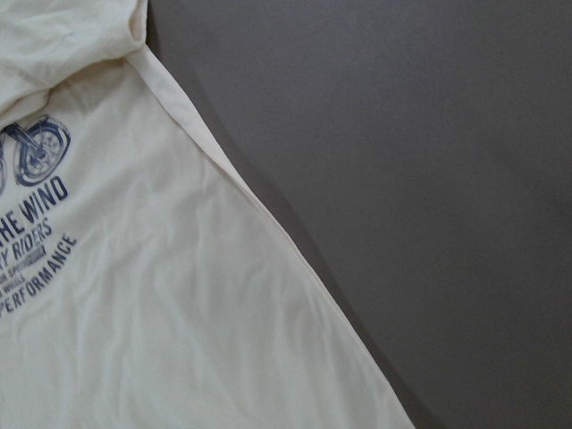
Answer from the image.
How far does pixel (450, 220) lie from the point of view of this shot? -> 203 millimeters
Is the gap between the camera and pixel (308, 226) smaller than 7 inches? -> no
